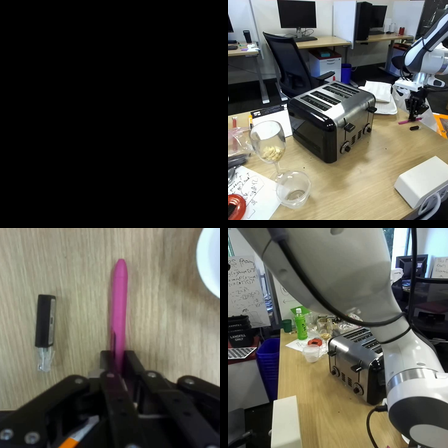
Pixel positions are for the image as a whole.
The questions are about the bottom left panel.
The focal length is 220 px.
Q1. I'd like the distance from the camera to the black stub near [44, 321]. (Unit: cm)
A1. Around 15.5 centimeters

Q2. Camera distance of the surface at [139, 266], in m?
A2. Around 0.161 meters

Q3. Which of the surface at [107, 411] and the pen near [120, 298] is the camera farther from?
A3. The pen near [120, 298]

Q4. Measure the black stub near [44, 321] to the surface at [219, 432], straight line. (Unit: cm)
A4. Around 12.1 centimeters

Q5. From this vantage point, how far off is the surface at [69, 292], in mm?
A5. Around 165 millimeters

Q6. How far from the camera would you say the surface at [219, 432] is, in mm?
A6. Around 114 millimeters

